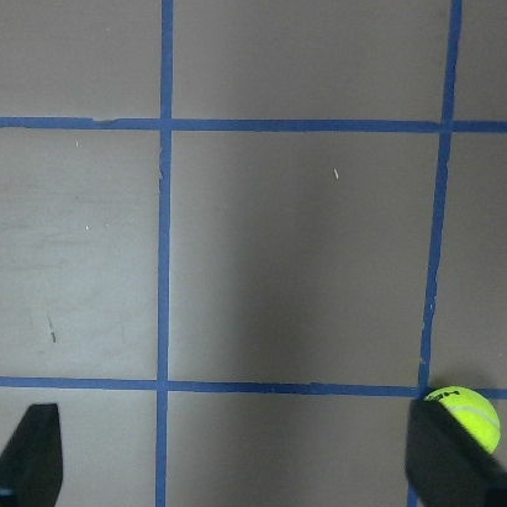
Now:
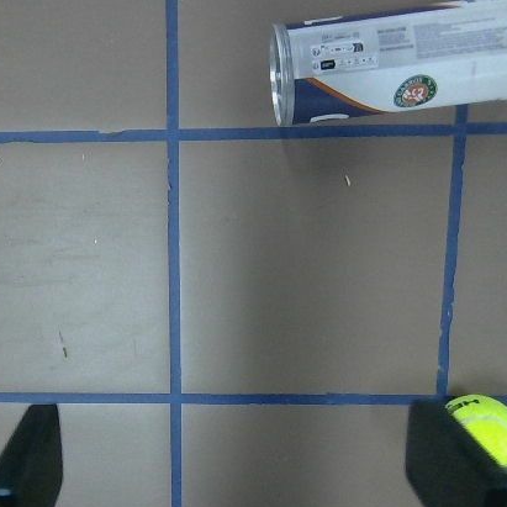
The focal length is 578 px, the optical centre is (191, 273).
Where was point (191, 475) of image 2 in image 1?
[176, 462]
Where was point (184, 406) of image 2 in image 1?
[170, 393]
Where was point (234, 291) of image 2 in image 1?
[223, 280]
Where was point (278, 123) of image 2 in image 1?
[269, 116]
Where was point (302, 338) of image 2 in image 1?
[288, 328]
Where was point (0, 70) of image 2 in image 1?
out of view
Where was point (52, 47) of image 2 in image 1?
[48, 34]
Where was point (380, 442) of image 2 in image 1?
[362, 432]
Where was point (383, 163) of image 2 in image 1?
[370, 158]
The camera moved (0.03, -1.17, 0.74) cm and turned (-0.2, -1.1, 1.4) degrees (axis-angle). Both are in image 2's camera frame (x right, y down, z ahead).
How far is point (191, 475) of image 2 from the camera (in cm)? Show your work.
Same point in image 1: (176, 462)
Lens distortion: small
Corrected for the turn = (176, 462) rotated by (0.2, 1.1, -1.4) degrees = (192, 460)
Disparity in y = 460 - 475 = -15 px
Pixels from centre = 460 - 273 = 187 px
Depth = (focal length * move down - pixels from centre * move ahead) / disparity = (578 * (-1.17) - 187 * 0.74) / (-15) = (-676.26 - 138.38) / (-15) = -814.64 / (-15) = 54.3 cm
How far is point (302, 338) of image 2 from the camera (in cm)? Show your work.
Same point in image 1: (288, 328)
Lens distortion: small
Corrected for the turn = (288, 328) rotated by (0.2, 1.1, -1.4) degrees = (301, 324)
Disparity in y = 324 - 338 = -14 px
Pixels from centre = 324 - 273 = 51 px
Depth = (focal length * move down - pixels from centre * move ahead) / disparity = (578 * (-1.17) - 51 * 0.74) / (-14) = (-676.26 - 37.74) / (-14) = -714 / (-14) = 51.0 cm
